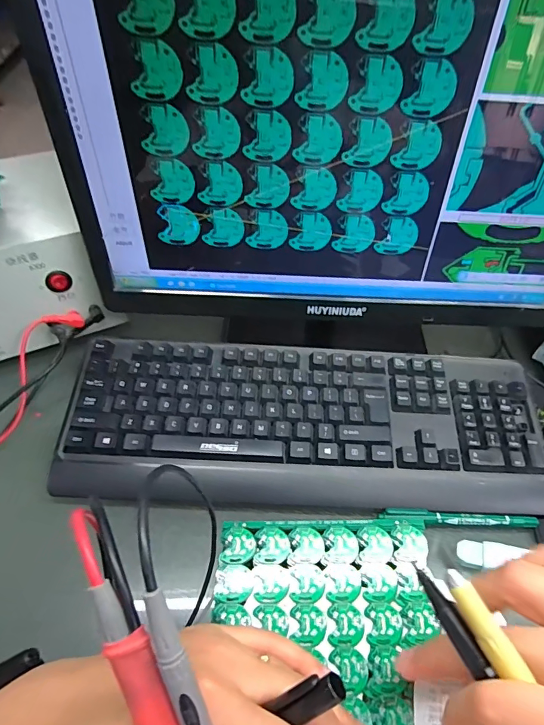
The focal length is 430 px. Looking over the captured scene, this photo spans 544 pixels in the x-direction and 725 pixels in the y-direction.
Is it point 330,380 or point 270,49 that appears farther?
point 330,380

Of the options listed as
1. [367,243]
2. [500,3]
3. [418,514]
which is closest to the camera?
[500,3]

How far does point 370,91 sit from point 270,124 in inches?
2.80

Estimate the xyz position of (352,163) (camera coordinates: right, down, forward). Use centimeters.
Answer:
(6.3, -14.5, 35.2)

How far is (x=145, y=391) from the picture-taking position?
0.401 metres

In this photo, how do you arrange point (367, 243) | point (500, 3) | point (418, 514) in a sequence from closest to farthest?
1. point (500, 3)
2. point (418, 514)
3. point (367, 243)

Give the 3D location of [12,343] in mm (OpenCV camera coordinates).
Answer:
(-254, -13, 450)

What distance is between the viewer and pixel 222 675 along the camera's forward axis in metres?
0.156

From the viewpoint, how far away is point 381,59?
12.42 inches

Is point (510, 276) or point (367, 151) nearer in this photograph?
point (367, 151)

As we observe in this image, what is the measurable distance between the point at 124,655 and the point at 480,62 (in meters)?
0.390

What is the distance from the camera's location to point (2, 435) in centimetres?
40.0

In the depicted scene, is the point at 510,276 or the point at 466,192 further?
the point at 510,276

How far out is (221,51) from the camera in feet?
1.041

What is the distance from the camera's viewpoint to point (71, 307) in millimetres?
458

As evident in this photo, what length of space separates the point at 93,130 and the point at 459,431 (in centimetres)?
37.6

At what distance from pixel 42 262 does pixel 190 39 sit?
217mm

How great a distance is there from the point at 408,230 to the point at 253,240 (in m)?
0.132

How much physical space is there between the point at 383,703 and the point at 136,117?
15.67 inches

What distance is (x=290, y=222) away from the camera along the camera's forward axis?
38.0 centimetres

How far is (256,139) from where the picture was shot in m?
0.347

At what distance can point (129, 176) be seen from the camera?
1.198 feet

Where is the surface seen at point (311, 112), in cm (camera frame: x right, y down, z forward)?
(3.0, -16.9, 33.5)
